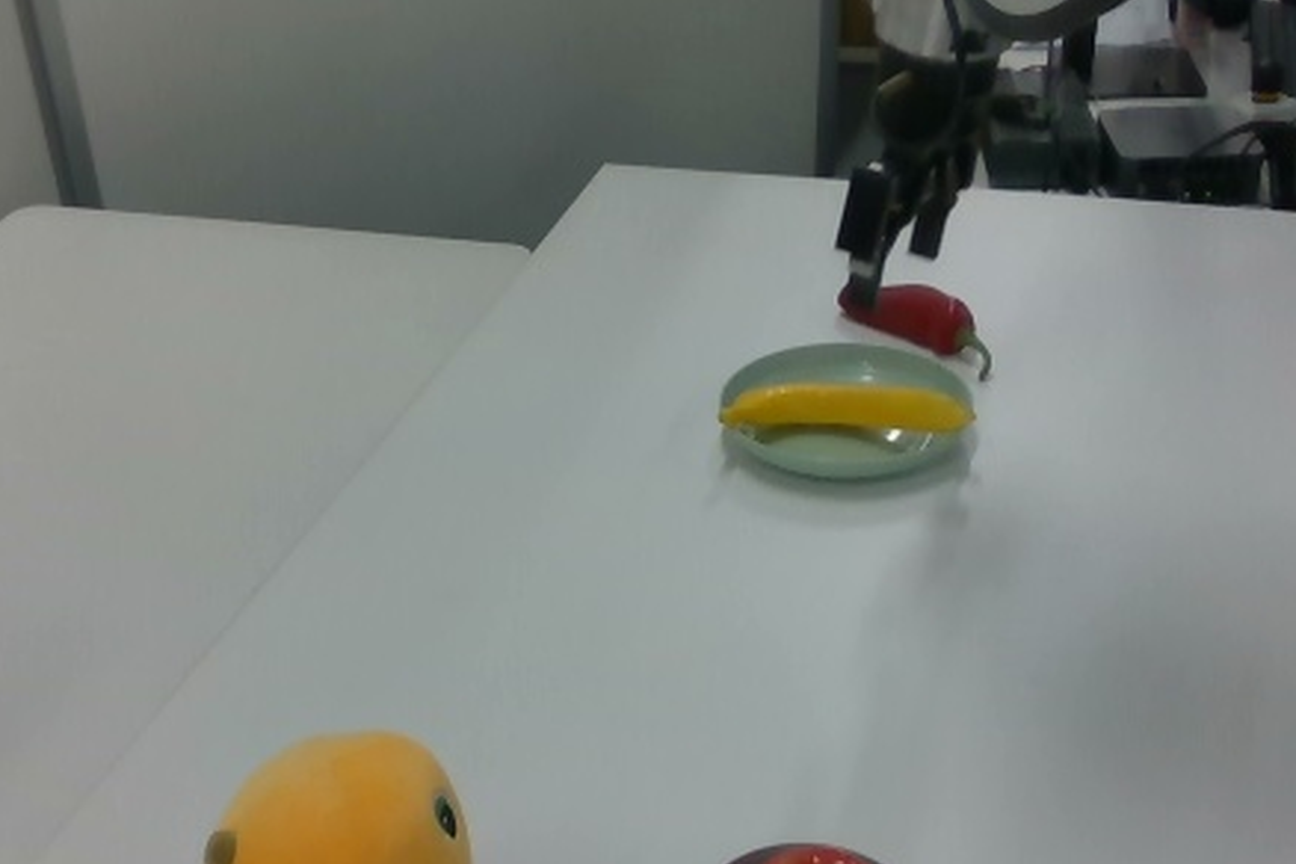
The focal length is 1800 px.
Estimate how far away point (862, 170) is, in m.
1.166
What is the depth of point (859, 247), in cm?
118.6
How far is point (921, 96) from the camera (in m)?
1.146
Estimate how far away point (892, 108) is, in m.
1.163
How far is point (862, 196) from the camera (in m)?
1.171
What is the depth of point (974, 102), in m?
1.153
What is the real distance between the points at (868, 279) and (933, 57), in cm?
15.1
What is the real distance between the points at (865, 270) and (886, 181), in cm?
7.3
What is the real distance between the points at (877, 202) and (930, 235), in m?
0.132
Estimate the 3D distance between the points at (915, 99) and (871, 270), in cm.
11.5
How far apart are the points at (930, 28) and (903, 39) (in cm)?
1.9
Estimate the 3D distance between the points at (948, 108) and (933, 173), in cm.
5.1
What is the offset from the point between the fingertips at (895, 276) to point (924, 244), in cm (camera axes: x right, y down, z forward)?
2.6, -2.8, 2.2
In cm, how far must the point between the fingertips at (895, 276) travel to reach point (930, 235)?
4.6
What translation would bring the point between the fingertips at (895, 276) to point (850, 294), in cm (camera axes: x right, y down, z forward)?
-3.8, 2.0, -3.7
